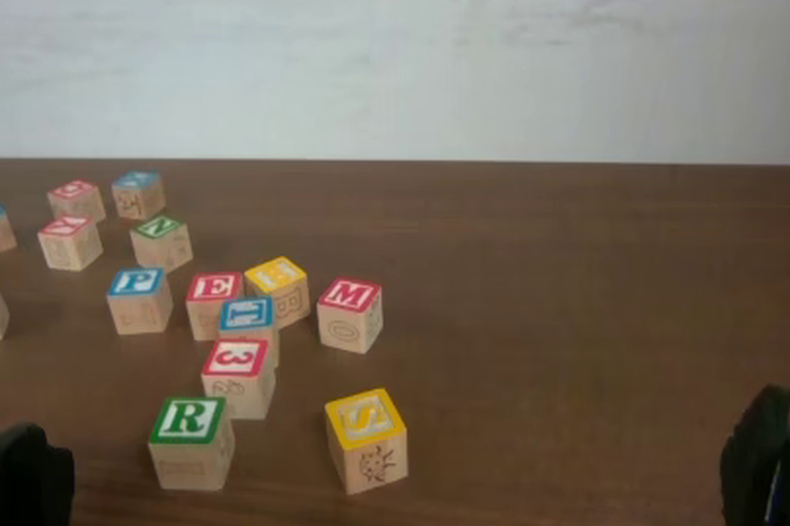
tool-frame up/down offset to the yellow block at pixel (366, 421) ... 130 mm down.
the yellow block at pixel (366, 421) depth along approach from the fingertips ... 157 mm.
